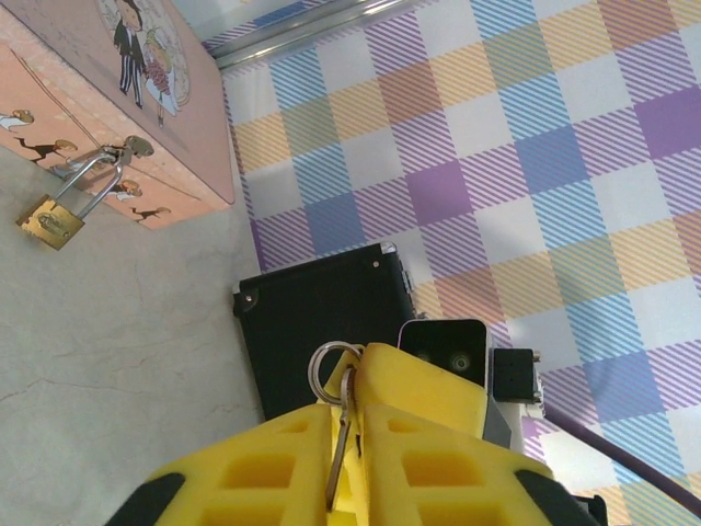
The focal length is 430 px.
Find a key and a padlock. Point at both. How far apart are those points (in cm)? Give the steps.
Key: pixel (346, 382), depth ~ 9.9 cm
Padlock: pixel (49, 221), depth ~ 27.7 cm
Difference in the image plane ~ 20.0 cm
Depth difference = 27.7 - 9.9 = 17.8 cm
Straight-line distance = sqrt(difference in the image plane**2 + depth difference**2) = sqrt(20.0**2 + 17.8**2) = 26.8 cm
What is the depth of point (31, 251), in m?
0.278
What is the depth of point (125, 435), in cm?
31.4
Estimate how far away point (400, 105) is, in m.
0.712
